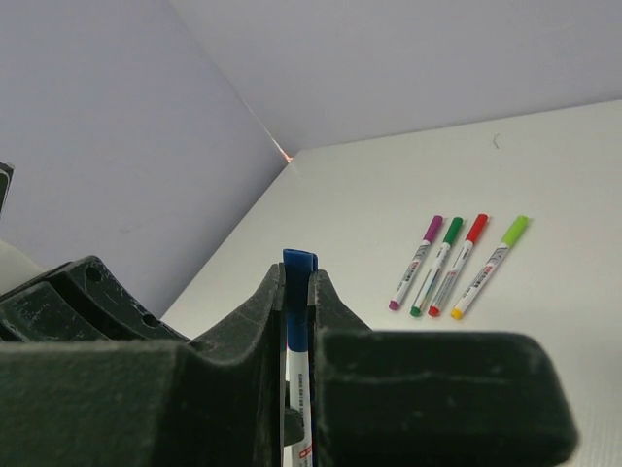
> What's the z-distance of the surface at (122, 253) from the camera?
0.707m
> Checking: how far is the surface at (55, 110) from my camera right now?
0.625m
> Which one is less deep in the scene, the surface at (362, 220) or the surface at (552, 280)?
the surface at (552, 280)
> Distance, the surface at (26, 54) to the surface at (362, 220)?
0.589m
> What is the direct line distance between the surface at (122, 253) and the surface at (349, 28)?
0.558m
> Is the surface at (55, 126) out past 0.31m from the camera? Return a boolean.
true
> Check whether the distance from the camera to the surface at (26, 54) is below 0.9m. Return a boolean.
true
